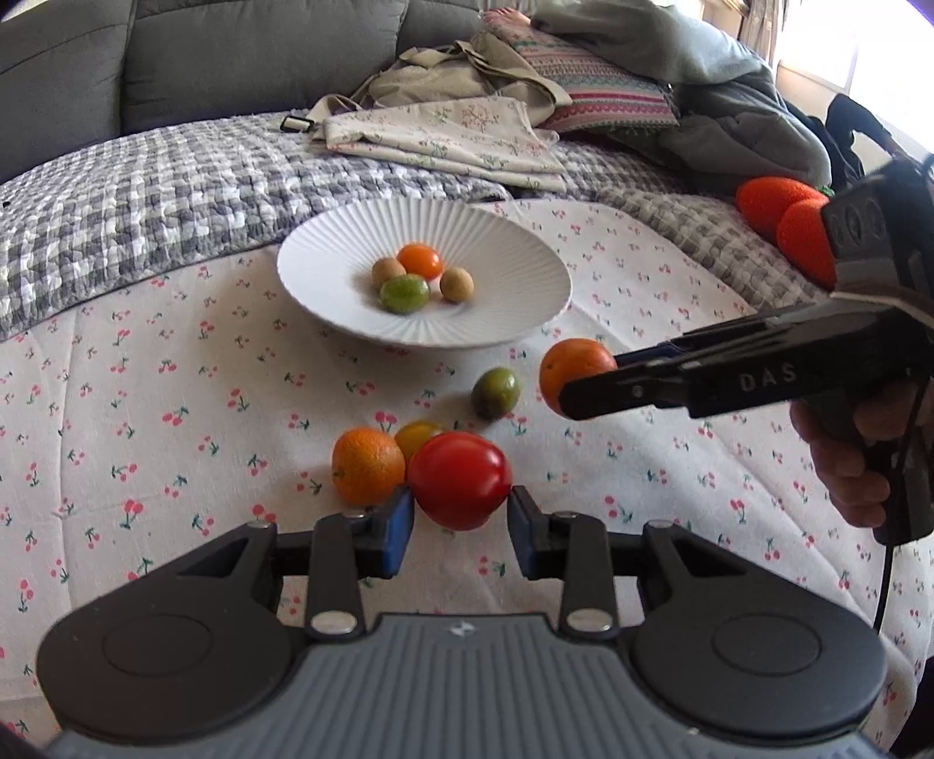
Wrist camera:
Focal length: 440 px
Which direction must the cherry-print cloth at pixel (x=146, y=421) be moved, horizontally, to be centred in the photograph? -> right
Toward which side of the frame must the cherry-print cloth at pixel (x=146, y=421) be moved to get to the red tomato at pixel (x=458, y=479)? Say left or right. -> right
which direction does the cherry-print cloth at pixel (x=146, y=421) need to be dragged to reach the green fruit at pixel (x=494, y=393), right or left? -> right
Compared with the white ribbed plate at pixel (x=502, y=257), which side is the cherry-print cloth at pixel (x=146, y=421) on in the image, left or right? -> left
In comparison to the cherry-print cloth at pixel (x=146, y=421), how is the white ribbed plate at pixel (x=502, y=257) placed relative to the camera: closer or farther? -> farther
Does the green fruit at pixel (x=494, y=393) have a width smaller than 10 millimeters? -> No.
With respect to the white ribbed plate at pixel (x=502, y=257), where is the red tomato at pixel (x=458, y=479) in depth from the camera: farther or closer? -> closer
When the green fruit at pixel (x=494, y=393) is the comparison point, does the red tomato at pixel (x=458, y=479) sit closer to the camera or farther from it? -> closer
